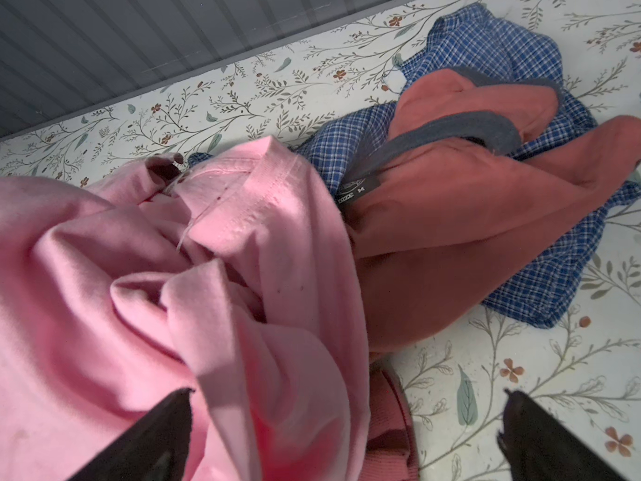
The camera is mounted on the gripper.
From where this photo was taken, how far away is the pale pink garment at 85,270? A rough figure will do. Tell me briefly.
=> It's roughly 14 cm from the lens.
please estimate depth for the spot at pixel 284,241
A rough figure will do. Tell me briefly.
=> 16 cm, roughly.
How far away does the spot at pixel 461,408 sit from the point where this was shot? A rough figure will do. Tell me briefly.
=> It's 21 cm away.
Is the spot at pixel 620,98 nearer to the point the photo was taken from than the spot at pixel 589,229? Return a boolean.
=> False
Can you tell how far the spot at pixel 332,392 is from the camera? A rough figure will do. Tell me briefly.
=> 14 cm from the camera.
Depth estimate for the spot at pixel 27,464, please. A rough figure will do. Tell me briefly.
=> About 16 cm.
